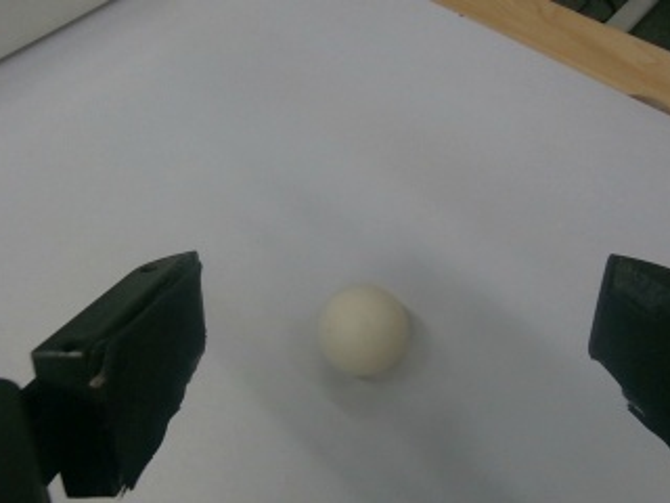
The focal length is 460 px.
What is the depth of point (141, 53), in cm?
32.3
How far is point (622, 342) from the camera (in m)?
0.081
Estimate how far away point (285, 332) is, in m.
0.226
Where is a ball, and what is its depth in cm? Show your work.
Location: (365, 332)
Edge pixels: (319, 332), (411, 332)
Size in pixels = 411 - 319 = 92 px
Actual size ≈ 4.0 cm
Distance from the camera = focal length × actual size / size in pixels = 460 × 4.0 / 92 = 20.0 cm
